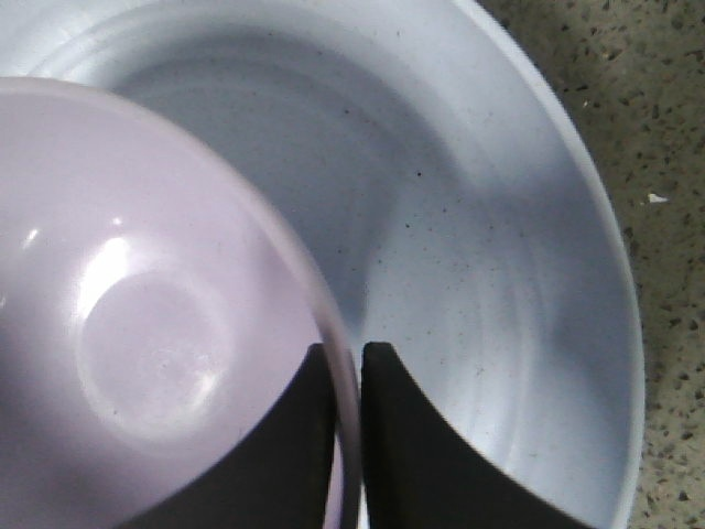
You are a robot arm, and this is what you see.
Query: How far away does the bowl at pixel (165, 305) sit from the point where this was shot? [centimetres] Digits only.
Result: 15.1
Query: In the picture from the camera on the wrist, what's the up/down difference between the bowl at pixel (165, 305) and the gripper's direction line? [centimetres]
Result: up 0.2
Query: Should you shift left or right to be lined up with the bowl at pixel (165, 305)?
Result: left
